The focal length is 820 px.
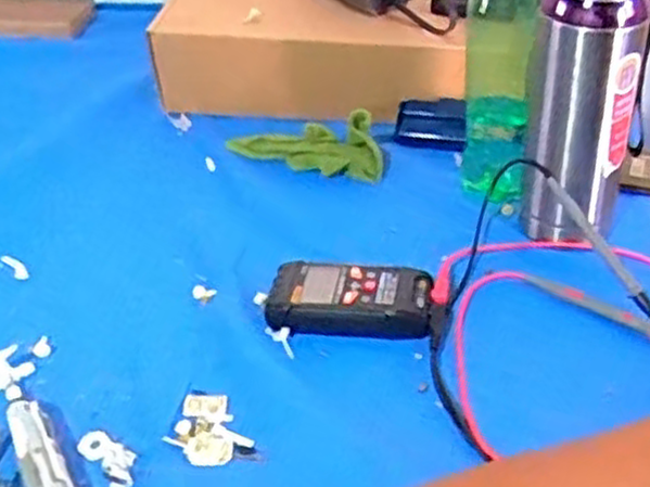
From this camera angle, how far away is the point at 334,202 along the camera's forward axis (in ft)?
2.385

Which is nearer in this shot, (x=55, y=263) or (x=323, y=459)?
(x=323, y=459)

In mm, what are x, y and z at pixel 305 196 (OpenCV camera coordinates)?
(-14, -39, 721)

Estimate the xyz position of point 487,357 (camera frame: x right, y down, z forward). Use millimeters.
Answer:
(119, 83, 586)

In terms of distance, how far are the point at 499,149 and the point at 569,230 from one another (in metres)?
0.106

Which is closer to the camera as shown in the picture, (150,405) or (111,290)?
(150,405)

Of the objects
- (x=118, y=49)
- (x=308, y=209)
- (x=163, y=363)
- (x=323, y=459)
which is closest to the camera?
(x=323, y=459)

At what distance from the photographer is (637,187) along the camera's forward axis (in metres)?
0.703

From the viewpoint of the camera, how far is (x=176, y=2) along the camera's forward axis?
0.815 metres

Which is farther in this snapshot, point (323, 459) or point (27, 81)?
point (27, 81)

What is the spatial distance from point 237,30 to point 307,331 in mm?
343

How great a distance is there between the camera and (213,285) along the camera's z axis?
630 mm

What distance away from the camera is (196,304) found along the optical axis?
622 mm

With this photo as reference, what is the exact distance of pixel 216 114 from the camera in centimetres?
86.0

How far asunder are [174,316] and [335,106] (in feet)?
1.003

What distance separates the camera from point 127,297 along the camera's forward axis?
25.31 inches

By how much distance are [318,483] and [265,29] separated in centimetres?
47.2

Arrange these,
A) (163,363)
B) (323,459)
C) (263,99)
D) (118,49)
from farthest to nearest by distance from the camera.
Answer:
(118,49) → (263,99) → (163,363) → (323,459)

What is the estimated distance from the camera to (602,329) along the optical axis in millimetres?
567

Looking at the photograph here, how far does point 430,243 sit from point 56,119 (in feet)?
1.246

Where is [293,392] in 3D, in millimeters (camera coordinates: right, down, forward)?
(-19, 98, 544)

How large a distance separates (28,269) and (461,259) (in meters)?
0.326

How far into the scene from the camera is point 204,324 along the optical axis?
23.67 inches
